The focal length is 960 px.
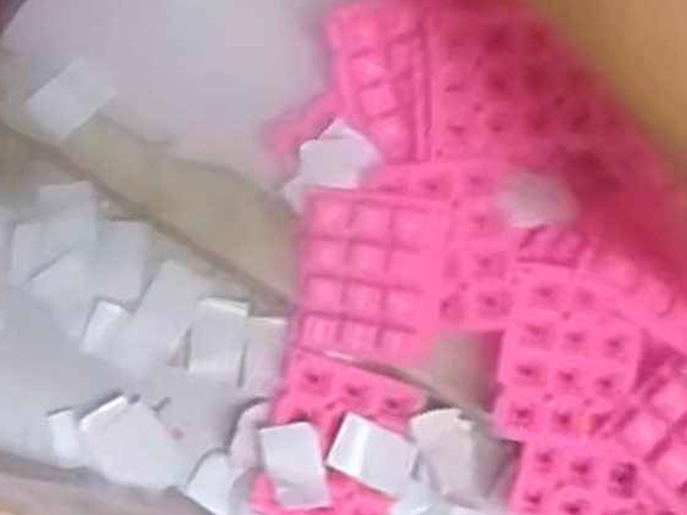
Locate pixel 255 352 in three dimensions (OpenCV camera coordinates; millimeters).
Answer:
(-34, 35, 358)

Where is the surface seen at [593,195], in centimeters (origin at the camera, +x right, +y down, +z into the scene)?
(8.5, -2.2, 36.4)

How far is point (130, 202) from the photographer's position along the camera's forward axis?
351mm

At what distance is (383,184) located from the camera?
35.2 cm

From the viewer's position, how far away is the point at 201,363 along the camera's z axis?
35.3 centimetres

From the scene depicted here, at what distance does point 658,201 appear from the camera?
1.124 feet

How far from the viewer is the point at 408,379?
0.357 meters

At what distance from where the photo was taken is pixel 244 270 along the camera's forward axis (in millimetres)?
356

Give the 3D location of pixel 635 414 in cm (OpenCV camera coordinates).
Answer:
(9.5, 5.3, 35.5)

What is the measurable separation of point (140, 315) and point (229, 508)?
7.6 centimetres

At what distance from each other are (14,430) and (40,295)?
5.0cm

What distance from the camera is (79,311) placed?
344 mm

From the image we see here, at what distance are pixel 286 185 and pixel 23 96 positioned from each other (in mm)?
103

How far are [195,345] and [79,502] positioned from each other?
0.239 ft

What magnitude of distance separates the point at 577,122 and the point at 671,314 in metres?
0.072

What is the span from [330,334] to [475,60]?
0.107 meters

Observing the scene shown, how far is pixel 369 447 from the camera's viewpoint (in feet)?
1.149

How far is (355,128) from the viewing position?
36.0 cm
